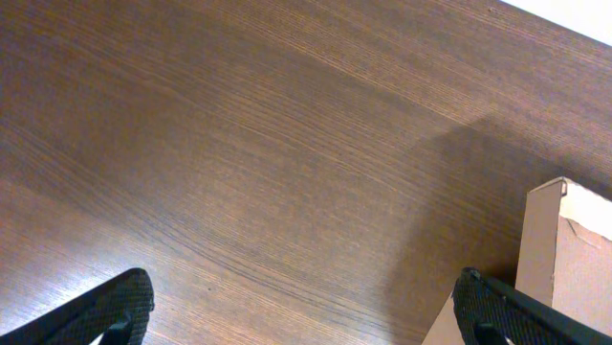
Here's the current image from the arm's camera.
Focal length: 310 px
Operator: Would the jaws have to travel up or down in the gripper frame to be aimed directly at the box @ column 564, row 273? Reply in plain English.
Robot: To aim directly at the box @ column 564, row 273, the end effector must shift, in its own frame, down.
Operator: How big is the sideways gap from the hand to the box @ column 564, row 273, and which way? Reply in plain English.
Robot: With respect to the gripper tips, the lateral displacement of the box @ column 564, row 273 is 24.4 cm right.
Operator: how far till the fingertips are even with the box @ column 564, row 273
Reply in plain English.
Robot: The approach depth from the fingertips to the box @ column 564, row 273 is about 14.9 cm.
